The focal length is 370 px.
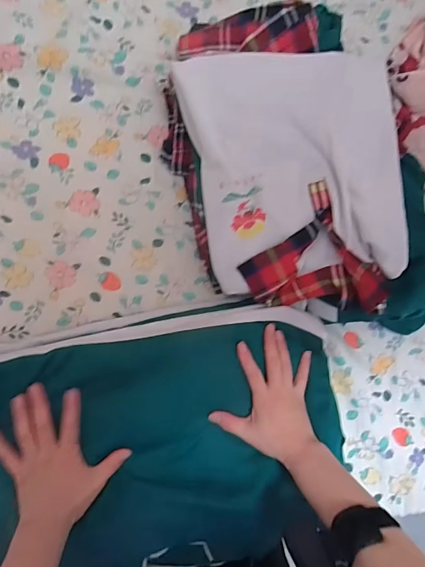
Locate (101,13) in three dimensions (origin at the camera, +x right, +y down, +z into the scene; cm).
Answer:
(-16.9, -41.2, 56.3)

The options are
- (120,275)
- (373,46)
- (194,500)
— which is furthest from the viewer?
(373,46)

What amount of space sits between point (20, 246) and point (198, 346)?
0.946 ft

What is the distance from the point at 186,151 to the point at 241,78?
12.8 centimetres

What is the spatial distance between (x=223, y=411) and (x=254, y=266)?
19.2 cm

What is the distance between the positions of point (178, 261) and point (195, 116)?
0.199 meters

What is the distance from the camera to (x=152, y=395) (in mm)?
470

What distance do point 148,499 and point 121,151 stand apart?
1.539 feet

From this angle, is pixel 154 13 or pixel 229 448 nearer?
pixel 229 448

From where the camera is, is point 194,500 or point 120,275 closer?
point 194,500

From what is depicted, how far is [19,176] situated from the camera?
0.521 m

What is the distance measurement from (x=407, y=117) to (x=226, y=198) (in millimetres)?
358

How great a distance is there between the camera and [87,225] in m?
0.531

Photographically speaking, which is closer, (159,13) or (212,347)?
(212,347)

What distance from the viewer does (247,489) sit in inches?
17.30

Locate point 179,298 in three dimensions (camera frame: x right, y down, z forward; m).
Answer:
(-0.048, 0.023, 0.542)

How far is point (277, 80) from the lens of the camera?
1.439ft

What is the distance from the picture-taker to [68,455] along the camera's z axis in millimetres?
444

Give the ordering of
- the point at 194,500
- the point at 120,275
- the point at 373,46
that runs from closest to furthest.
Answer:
the point at 194,500
the point at 120,275
the point at 373,46

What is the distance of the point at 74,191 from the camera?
0.534 meters

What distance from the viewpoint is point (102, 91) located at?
54.7cm

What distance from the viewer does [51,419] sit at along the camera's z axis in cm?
44.3

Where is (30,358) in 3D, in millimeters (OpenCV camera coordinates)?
(-211, 87, 428)
